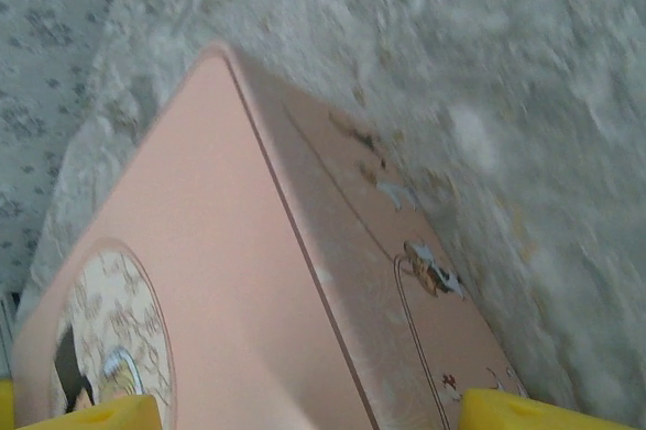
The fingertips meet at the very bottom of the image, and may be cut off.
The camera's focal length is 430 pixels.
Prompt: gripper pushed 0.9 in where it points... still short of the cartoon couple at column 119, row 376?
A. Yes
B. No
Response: A

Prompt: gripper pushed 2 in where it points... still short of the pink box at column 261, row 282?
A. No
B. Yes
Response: A

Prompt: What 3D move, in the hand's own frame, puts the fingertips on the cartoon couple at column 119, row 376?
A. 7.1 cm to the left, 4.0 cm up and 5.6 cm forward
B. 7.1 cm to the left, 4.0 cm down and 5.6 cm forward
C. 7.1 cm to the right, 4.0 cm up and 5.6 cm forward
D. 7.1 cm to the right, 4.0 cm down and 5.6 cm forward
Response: B

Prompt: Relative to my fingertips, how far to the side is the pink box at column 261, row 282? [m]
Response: 0.012 m to the left

